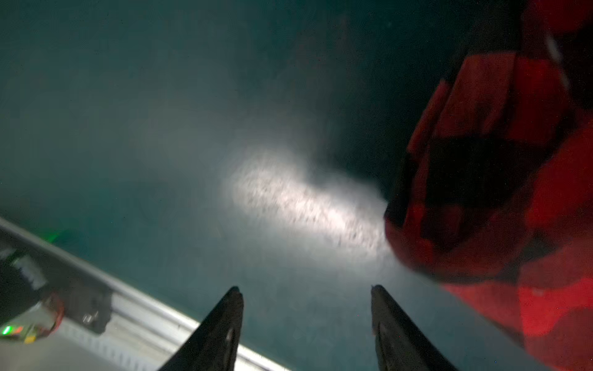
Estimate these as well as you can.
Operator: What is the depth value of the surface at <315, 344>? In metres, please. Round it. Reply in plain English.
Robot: I'd say 0.19 metres.
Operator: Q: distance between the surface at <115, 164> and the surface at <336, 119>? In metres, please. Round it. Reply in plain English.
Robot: About 0.19 metres, straight-line.
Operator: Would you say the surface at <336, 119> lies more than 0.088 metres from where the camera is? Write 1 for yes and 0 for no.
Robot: 1
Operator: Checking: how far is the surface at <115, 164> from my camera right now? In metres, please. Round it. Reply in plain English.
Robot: Close to 0.18 metres.
